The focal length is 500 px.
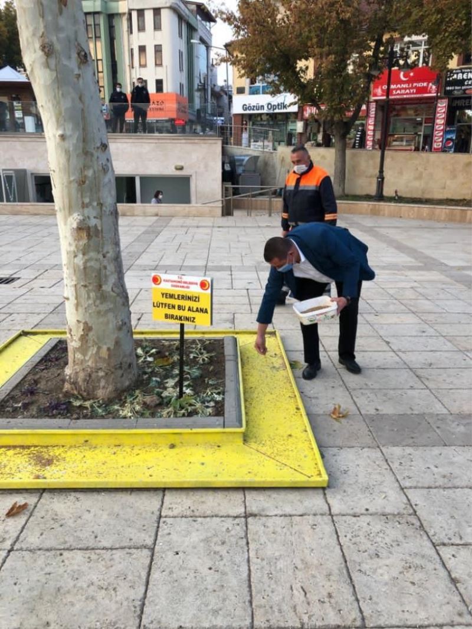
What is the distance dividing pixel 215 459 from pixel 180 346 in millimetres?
845

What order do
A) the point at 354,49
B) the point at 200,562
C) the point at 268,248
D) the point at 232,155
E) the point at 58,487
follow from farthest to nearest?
the point at 232,155 > the point at 354,49 > the point at 268,248 > the point at 58,487 > the point at 200,562

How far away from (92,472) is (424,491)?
190cm

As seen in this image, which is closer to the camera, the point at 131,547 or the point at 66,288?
the point at 131,547

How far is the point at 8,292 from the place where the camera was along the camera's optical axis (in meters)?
6.75

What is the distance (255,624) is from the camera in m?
2.00

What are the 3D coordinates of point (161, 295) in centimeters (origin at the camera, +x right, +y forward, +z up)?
(-50, 335, 13)

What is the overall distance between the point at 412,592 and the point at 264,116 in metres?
32.2

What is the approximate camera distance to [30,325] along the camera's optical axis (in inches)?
214

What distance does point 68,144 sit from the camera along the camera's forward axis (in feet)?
10.1

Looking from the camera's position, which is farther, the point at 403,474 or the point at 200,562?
the point at 403,474

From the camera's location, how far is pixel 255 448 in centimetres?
313

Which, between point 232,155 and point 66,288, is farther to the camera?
point 232,155

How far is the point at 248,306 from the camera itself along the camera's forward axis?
20.4 feet

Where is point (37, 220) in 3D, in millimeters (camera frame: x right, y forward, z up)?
(-5493, 13734, 2595)

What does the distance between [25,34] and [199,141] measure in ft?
48.2

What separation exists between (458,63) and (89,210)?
22.8 m

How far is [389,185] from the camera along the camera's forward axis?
17016mm

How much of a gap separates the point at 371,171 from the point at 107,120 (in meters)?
9.08

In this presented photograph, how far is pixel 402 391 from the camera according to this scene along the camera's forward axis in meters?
4.03

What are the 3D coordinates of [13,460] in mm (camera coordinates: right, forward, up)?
(-1338, 2982, -876)

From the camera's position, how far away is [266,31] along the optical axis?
13.9 m

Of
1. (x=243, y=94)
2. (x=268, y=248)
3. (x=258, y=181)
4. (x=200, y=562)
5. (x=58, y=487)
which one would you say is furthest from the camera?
(x=243, y=94)
